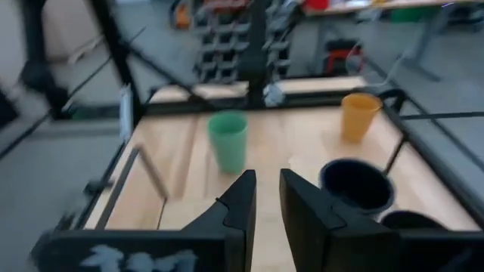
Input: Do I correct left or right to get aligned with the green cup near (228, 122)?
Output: Relative to my fingers, the green cup is on my left.
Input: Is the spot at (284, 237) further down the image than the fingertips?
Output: Yes.
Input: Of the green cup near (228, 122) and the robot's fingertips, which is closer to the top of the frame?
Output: The green cup near (228, 122) is nearer the top of the frame than the robot's fingertips.
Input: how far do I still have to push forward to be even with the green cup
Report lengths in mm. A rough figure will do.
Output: Counting only the direction the gripper points, the green cup is ahead of the jaw tips by 413 millimetres.
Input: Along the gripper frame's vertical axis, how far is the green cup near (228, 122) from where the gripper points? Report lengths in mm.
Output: In the gripper frame, the vertical correction needed to align with the green cup near (228, 122) is 100 millimetres down.
